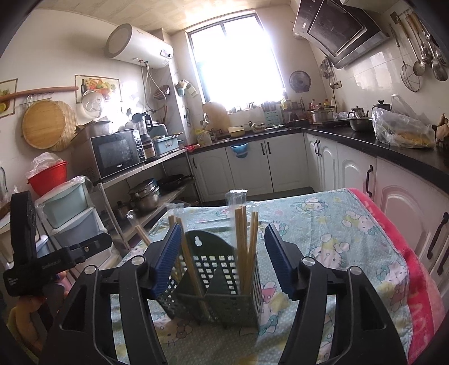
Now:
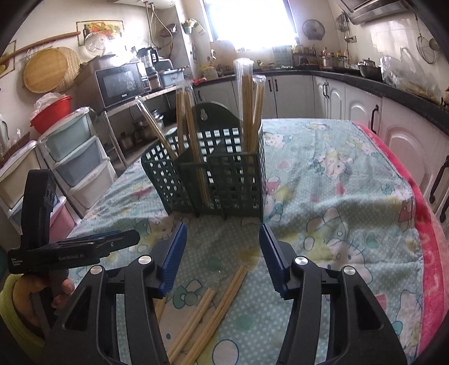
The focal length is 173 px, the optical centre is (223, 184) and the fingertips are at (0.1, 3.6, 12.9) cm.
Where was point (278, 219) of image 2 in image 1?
[273, 330]
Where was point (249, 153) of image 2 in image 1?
[244, 295]
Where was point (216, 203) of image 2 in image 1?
[215, 319]
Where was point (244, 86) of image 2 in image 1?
[237, 217]
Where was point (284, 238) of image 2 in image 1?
[278, 344]
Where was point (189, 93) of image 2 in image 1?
[181, 217]
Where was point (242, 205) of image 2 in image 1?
[239, 320]
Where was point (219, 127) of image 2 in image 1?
[215, 253]
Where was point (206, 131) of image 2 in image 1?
[202, 256]
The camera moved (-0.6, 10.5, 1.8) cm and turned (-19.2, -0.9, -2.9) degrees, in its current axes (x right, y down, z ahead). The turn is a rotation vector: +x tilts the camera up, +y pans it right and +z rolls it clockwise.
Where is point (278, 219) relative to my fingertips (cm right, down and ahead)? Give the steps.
In image 1: (273, 330)
Lens distortion: too large to triangulate
Depth ≈ 23.0 cm
Right of the camera ≈ 7.8 cm
Down from the camera ≈ 4.8 cm
Offset = (right, down, depth) − fingertips = (7.8, 4.8, 23.0) − (0.1, 3.6, 12.9) = (7.7, 1.2, 10.1) cm
Is that point where the fingertips would close? no
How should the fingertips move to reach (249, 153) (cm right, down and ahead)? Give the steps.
In image 1: (244, 295)
Lens distortion: too large to triangulate
Depth ≈ 19.0 cm
Right of the camera ≈ 3.0 cm
Down from the camera ≈ -3.5 cm
Offset = (right, down, depth) − fingertips = (3.0, -3.5, 19.0) − (0.1, 3.6, 12.9) = (2.9, -7.1, 6.1) cm
Is that point where the fingertips would close? no
